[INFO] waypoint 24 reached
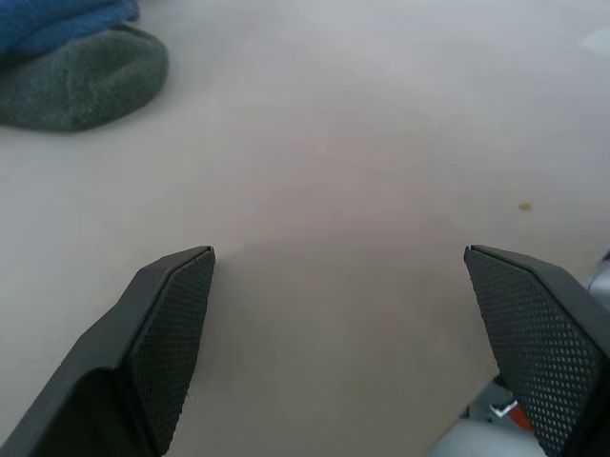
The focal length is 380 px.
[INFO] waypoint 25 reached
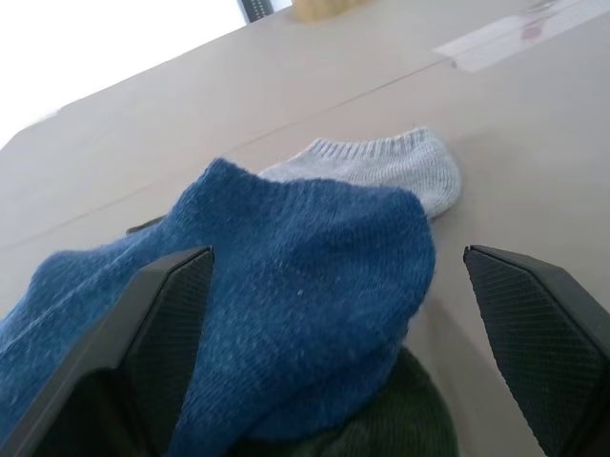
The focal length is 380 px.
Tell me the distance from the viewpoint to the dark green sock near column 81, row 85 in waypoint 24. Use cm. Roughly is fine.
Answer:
13 cm
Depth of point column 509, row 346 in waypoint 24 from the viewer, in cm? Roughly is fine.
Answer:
8 cm
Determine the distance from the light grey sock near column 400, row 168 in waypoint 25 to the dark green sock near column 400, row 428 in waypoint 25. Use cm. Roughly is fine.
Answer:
11 cm
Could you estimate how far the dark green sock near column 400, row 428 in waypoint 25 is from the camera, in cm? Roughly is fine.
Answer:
10 cm
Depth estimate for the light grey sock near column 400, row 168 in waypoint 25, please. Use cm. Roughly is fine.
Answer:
17 cm
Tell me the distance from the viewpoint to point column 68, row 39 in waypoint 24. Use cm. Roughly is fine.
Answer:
14 cm
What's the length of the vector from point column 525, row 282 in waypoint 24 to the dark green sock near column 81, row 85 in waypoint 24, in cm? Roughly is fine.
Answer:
15 cm
